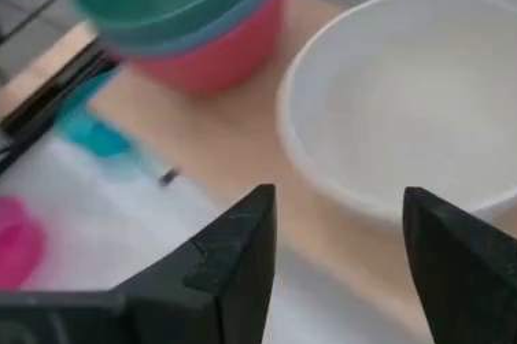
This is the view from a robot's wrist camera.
Input: Is the gripper's aim off the red bowl at (207, 69) by no more than 50 mm? Return a boolean.
Output: False
Input: Quick check: fingertips to the white bowl at (436, 85), along the approach axis, how far in mm?
Output: 172 mm
Input: What's the approach-axis offset to the red bowl at (207, 69) from the fingertips in mm?
Output: 219 mm
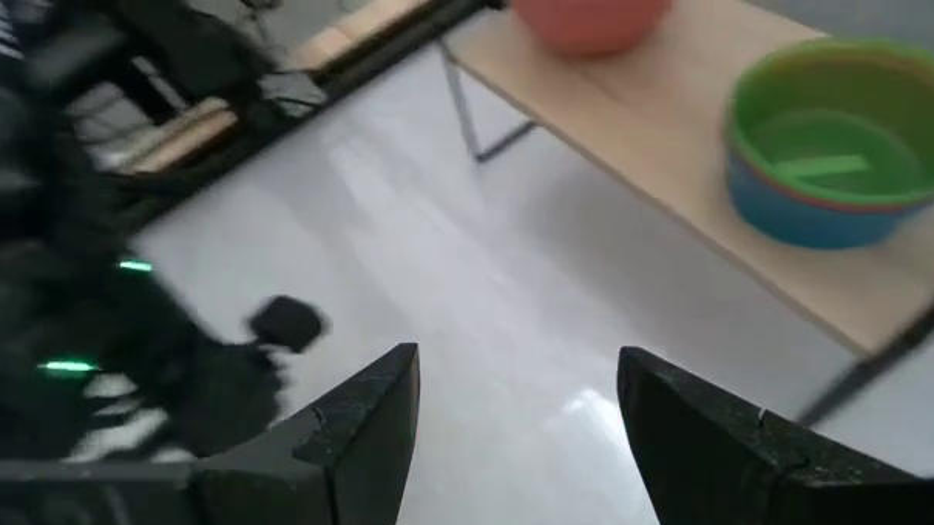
Input: Quick check: fingertips to the bowl at (845, 113), along the approach axis, how far in mm?
Output: 223 mm
